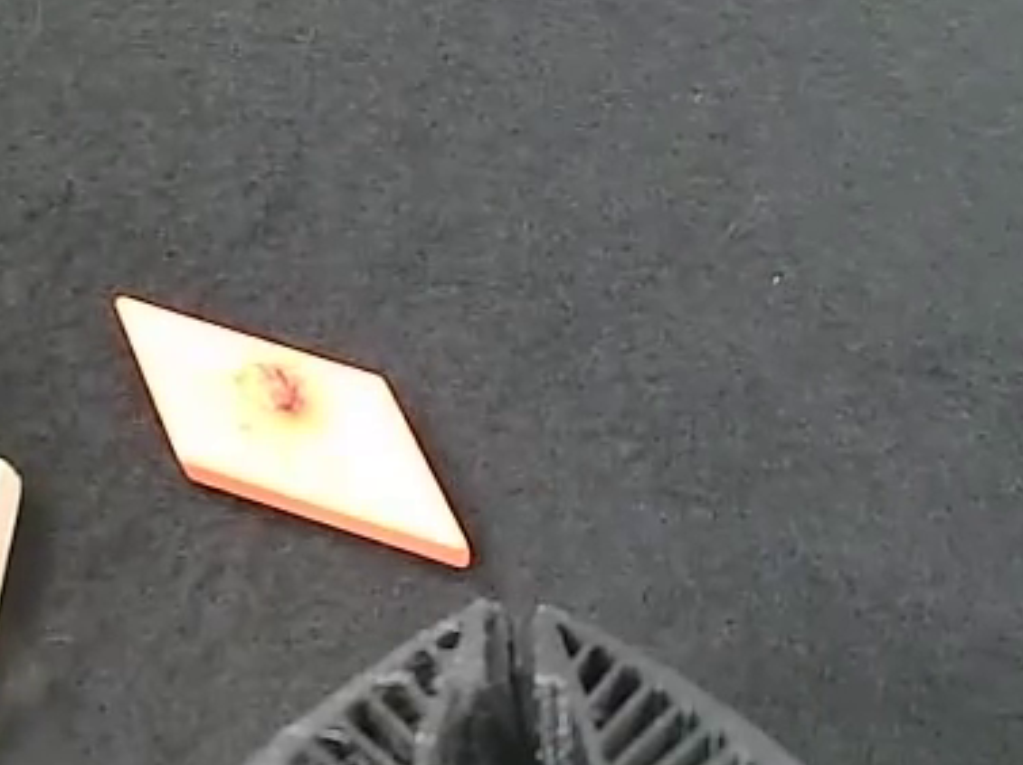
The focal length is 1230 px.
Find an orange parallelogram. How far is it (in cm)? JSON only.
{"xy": [272, 424], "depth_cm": 19.8}
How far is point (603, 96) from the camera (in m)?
0.251
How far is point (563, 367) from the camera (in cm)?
21.8
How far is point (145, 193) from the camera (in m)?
0.230
